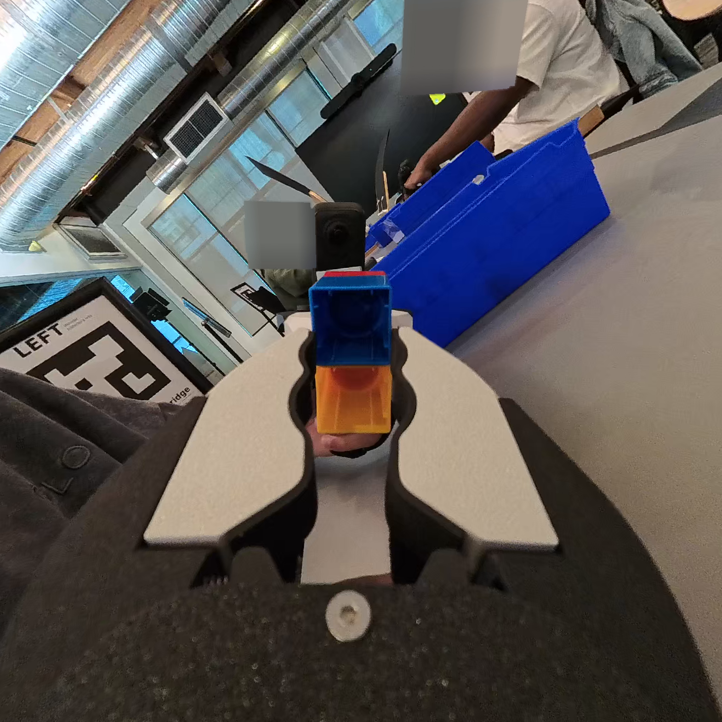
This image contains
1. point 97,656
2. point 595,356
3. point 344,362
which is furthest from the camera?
point 595,356

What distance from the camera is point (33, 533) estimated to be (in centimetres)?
27.6

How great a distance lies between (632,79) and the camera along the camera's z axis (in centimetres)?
109.2

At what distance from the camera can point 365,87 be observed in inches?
138.66

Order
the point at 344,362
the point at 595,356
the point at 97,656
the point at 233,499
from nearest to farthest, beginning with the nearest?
the point at 97,656
the point at 233,499
the point at 344,362
the point at 595,356

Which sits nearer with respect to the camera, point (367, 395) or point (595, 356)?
point (367, 395)

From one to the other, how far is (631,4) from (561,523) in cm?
154.1

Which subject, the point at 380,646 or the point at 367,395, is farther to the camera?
the point at 367,395

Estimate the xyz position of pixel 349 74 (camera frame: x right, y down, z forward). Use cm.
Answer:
(-14.0, -330.9, 424.3)

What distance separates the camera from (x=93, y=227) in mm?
4322

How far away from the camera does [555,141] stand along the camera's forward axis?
0.399 meters

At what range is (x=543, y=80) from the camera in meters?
1.076

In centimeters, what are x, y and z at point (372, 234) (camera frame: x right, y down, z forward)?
(4.2, -47.1, 137.4)

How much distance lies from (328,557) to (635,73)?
1.473 metres

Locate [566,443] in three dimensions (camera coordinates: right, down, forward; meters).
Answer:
(0.114, 0.046, 0.209)

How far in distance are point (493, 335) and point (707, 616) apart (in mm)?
270

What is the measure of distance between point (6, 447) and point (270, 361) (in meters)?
0.365

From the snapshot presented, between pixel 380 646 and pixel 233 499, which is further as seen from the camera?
pixel 233 499

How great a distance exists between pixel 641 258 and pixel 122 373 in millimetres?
744

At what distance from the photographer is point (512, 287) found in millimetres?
407

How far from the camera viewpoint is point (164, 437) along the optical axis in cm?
8.0

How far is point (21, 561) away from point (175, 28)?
367.8 centimetres

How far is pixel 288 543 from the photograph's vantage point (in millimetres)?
73
